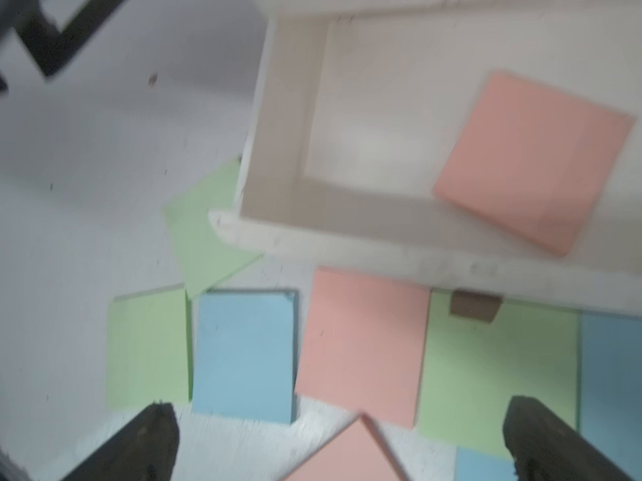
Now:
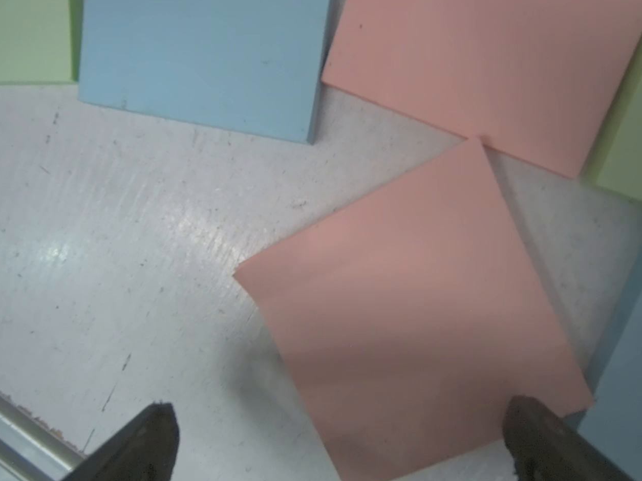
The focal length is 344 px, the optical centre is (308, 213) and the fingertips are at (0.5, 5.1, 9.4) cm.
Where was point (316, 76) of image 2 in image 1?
[291, 391]
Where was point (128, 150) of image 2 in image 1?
[213, 432]
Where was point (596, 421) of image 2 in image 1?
out of view
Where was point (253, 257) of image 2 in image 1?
out of view
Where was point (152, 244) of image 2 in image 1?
out of view
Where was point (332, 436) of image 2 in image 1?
out of view
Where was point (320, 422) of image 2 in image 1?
out of view
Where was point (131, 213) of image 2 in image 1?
[215, 465]
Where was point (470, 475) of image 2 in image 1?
out of view
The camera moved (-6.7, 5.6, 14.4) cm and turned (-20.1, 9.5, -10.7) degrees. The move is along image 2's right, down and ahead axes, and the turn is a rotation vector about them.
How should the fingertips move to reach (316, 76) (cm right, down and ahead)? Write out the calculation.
Match in image 1: (291, 391)
Lens distortion: small, but non-square pixels can throw off triangulation
Depth ≈ 10.2 cm
Right of the camera ≈ 0.2 cm
Down from the camera ≈ -3.8 cm
Offset = (right, down, depth) - fingertips = (0.2, -3.8, 10.2) - (0.5, 5.1, 9.4) = (-0.3, -8.9, 0.8) cm
Is that point where the fingertips would close? no
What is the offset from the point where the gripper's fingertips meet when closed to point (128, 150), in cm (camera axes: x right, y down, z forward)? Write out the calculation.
Match in image 1: (213, 432)
Lens distortion: small, but non-square pixels can throw off triangulation
Depth ≈ 11.6 cm
Right of the camera = (x - centre x) · depth / focal length = (128 - 308) · 11.6 / 344 = -6.1 cm
Down from the camera = (y - centre y) · depth / focal length = (150 - 213) · 11.6 / 344 = -2.1 cm
Offset = (right, down, depth) - fingertips = (-6.1, -2.1, 11.6) - (0.5, 5.1, 9.4) = (-6.6, -7.2, 2.2) cm
Is that point where the fingertips would close? no
